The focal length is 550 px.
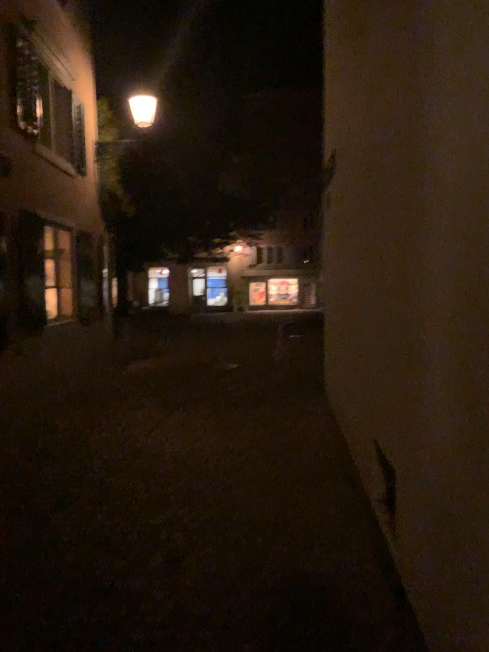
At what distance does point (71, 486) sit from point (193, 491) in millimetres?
929

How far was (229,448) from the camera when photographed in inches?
189

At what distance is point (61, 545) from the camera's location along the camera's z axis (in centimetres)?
320

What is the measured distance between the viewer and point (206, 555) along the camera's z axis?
302cm

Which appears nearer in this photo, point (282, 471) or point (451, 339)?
point (451, 339)

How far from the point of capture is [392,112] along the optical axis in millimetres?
2287

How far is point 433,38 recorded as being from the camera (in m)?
1.73

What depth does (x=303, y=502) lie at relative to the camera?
3633 mm

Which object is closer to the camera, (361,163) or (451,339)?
(451,339)

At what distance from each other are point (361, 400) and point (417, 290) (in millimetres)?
1296

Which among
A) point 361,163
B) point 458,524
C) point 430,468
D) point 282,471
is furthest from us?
point 282,471

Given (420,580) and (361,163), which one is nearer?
(420,580)

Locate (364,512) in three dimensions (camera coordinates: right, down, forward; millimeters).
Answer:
(727, 1163, 3293)

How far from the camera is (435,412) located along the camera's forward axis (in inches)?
71.0

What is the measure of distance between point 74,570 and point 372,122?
2.81m

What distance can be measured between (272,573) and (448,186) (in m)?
2.11

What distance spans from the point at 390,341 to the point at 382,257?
0.41 meters

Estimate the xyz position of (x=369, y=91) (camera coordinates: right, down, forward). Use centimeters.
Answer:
(64, -115, 277)

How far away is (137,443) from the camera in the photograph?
5.00 meters

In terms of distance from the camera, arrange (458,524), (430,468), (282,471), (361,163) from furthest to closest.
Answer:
(282,471), (361,163), (430,468), (458,524)

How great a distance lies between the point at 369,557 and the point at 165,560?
3.60 ft

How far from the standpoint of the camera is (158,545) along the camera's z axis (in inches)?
124

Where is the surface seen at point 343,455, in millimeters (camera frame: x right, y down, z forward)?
(770, 1050, 4191)
